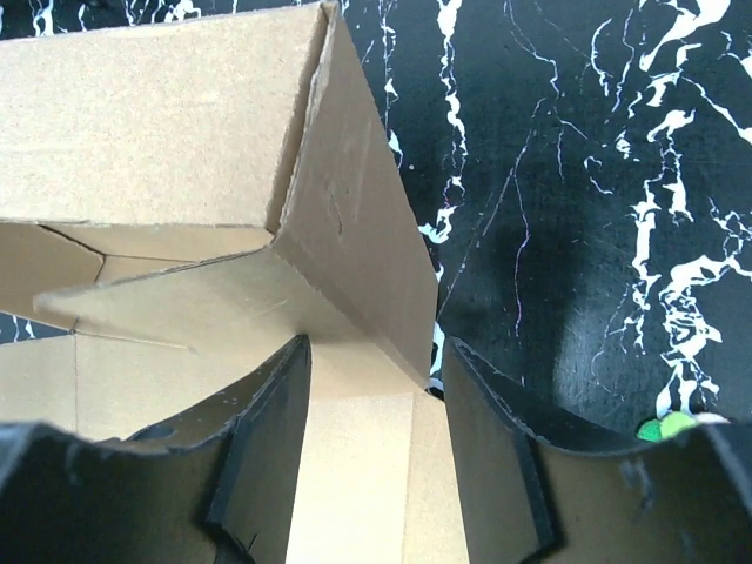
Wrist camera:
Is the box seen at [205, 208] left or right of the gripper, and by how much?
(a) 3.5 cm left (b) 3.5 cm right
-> a
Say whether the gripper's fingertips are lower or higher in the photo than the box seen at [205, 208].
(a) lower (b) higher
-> a
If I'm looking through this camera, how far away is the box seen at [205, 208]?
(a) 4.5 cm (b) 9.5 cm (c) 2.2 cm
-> b
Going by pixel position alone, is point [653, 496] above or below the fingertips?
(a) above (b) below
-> b
